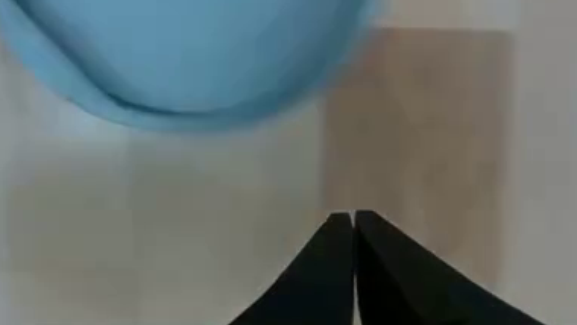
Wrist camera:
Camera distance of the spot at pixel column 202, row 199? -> 117 mm
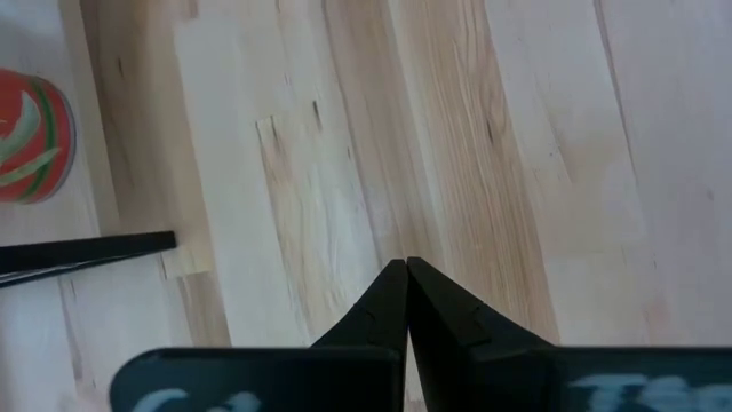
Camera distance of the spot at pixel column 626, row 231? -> 159 mm
